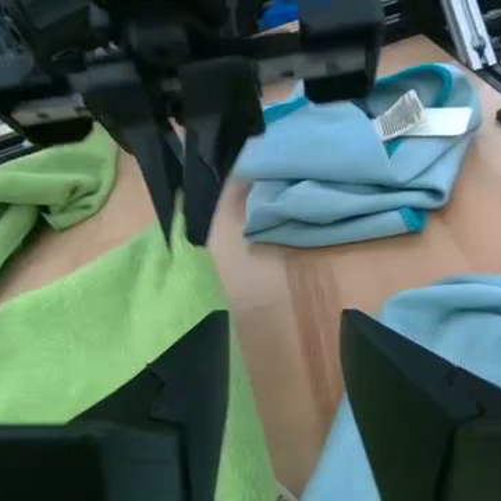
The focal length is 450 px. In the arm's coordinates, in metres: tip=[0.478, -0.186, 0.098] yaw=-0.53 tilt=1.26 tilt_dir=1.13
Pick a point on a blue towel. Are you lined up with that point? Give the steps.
Blue towel: at (345, 188)
Going straight down, the gripper lands at: (338, 485)
Error right in the picture ≈ 0.033 m
Error up in the picture ≈ 0.167 m
Picture right, in the arm's axes = (cos(yaw), sin(yaw)) = (cos(-0.53), sin(-0.53)) = (0.863, -0.506)
Picture up, in the arm's axes = (-sin(yaw), cos(yaw)) = (0.506, 0.863)
Move = error right · picture right + error up · picture up = 0.033 · (0.863, -0.506) + 0.167 · (0.506, 0.863) = (0.113, 0.127) m
Target = tip + move = (0.478, -0.186) + (0.113, 0.127) = (0.591, -0.059) m
Distance to move = √(0.113² + 0.127²) = 0.170 m
Lined up (within 0.02 m)? 0.170 ≥ 0.02, so no
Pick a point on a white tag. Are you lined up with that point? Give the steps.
White tag: at (447, 120)
Going straight down, the gripper lands at: (338, 485)
Error right in the picture ≈ 0.107 m
Error up in the picture ≈ 0.204 m
Picture right, in the arm's axes = (cos(yaw), sin(yaw)) = (cos(-0.53), sin(-0.53)) = (0.863, -0.506)
Picture up, in the arm's axes = (-sin(yaw), cos(yaw)) = (0.506, 0.863)
Move = error right · picture right + error up · picture up = 0.107 · (0.863, -0.506) + 0.204 · (0.506, 0.863) = (0.196, 0.122) m
Target = tip + move = (0.478, -0.186) + (0.196, 0.122) = (0.674, -0.064) m
Distance to move = √(0.196² + 0.122²) = 0.231 m
Lined up (within 0.02 m)? 0.231 ≥ 0.02, so no
